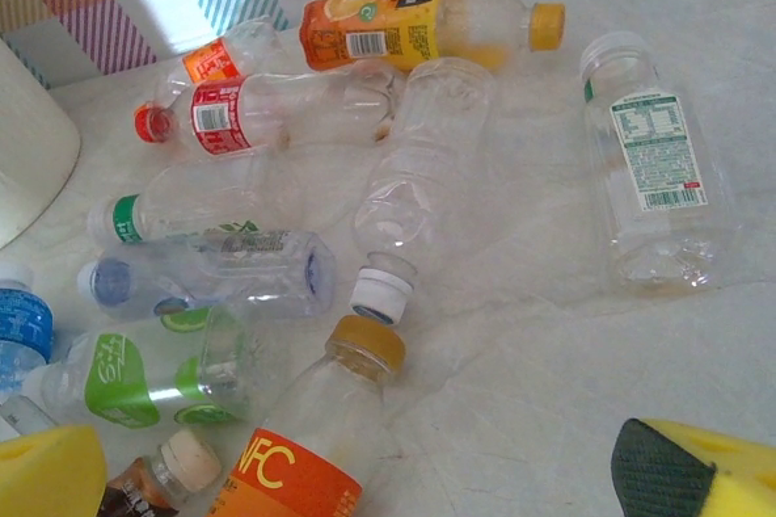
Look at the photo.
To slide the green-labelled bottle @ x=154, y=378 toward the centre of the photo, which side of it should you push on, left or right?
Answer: Left.
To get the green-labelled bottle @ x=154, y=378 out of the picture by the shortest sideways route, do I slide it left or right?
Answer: Left.
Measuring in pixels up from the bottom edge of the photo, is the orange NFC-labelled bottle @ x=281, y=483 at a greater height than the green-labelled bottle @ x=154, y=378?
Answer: No.
